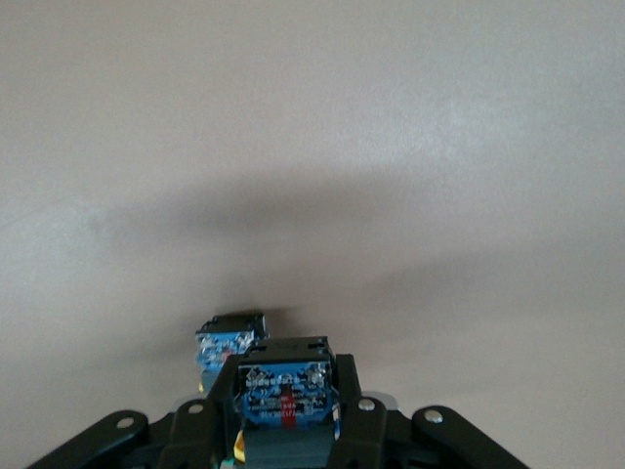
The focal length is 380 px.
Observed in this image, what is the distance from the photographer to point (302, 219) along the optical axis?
0.221 meters

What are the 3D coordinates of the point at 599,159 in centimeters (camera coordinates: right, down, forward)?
(15.1, -4.1, 19.9)

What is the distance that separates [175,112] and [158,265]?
9.2cm

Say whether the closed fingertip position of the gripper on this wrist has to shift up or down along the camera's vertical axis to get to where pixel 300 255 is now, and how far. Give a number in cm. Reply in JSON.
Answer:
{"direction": "up", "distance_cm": 4.8}

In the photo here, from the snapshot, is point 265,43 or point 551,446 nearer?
point 265,43

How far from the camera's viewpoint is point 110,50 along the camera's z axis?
0.215 meters

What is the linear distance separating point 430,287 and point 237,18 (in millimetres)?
186

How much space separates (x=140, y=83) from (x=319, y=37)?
0.349ft

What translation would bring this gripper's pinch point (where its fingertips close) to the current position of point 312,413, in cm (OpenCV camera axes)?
(1.0, 0.4, -2.8)

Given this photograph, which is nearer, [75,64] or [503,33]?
[503,33]

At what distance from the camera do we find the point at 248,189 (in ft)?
0.725

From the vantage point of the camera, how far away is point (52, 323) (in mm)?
249

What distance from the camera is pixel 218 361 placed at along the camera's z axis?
212 mm

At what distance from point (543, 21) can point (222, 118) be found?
17.6 cm

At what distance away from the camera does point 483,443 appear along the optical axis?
0.315ft

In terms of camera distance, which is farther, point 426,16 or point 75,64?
point 75,64

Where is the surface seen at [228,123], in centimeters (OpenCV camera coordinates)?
(-5.0, -6.4, 21.6)

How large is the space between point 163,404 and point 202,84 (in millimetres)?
205

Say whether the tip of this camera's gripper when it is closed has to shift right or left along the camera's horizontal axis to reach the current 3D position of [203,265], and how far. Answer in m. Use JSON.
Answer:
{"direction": "left", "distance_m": 0.057}

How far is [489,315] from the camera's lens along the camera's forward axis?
0.219 m

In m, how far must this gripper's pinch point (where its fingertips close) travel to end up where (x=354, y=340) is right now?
0.075

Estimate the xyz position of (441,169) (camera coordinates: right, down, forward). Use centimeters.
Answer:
(7.0, -3.7, 20.8)

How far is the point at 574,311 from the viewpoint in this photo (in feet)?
0.700

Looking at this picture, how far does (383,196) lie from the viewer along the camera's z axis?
0.701ft

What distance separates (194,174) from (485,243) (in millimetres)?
172
